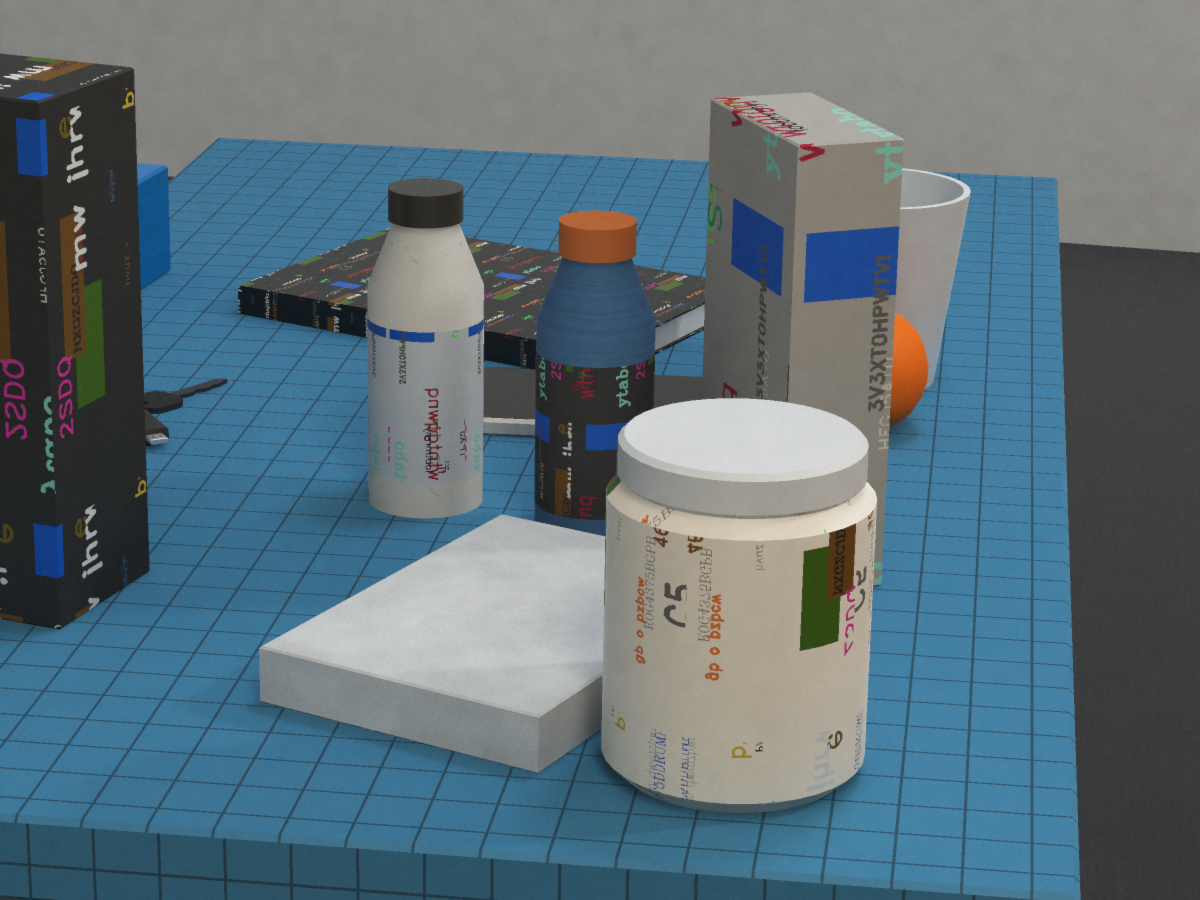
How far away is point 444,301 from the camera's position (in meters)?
1.220

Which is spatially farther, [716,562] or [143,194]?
[143,194]

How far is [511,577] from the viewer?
44.40 inches

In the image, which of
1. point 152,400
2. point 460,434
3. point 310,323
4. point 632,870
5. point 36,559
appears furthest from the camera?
point 310,323

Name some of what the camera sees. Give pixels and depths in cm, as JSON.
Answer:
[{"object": "bottle", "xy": [589, 367], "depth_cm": 118.6}, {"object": "key", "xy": [175, 398], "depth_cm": 138.2}]

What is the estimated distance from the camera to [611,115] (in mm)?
4289

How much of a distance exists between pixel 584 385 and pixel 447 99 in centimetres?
318.9

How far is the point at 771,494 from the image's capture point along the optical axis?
0.955 m

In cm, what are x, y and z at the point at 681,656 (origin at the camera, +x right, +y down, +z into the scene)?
(2.6, 6.5, 97.3)

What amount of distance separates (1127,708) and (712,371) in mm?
1560

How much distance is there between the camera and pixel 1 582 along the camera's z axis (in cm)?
113.1

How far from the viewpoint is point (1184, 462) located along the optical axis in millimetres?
3329

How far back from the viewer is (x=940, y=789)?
1.011 meters

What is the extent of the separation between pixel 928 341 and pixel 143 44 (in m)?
3.151

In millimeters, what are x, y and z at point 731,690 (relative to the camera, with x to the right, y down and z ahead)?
(41, 75, 971)

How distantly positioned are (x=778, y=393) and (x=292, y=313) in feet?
1.361

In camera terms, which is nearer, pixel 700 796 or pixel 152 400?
pixel 700 796

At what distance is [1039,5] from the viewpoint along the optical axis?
161.76 inches
